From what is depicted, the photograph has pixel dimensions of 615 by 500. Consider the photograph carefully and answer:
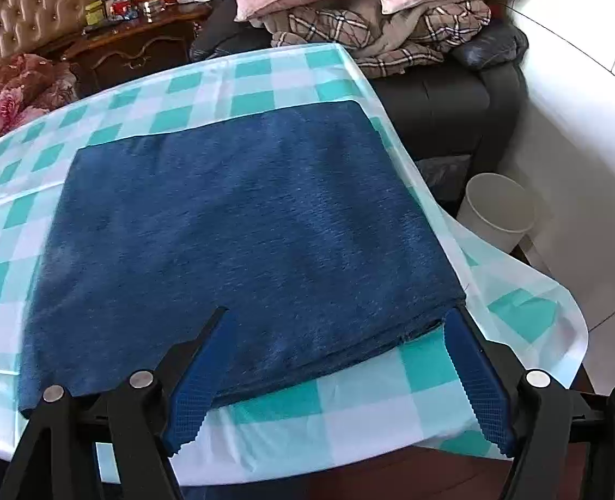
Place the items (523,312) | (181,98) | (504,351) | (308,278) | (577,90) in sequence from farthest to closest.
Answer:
(577,90) > (181,98) > (523,312) > (308,278) > (504,351)

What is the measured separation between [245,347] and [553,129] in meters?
0.92

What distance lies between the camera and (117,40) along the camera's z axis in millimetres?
832

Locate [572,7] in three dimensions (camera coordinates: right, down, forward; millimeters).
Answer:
(615, -571, 450)

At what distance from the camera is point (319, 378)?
202mm

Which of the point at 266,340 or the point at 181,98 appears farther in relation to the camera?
the point at 181,98

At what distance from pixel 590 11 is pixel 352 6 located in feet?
1.92

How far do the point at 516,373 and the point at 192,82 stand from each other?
531 millimetres

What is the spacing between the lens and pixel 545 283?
0.27m

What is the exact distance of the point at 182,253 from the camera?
226 millimetres

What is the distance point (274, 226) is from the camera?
0.747ft

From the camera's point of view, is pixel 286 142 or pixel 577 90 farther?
pixel 577 90

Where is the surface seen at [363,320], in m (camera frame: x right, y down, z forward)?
(0.030, 0.039, 0.180)

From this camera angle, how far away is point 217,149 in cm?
27.4

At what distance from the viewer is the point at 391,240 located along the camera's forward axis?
0.21 metres

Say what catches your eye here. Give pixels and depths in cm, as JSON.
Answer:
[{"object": "black armchair", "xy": [451, 94], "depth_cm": 69.4}, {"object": "white bin", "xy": [500, 211], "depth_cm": 86.1}]

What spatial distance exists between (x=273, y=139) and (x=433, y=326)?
18.6 cm

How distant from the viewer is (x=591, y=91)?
507 millimetres
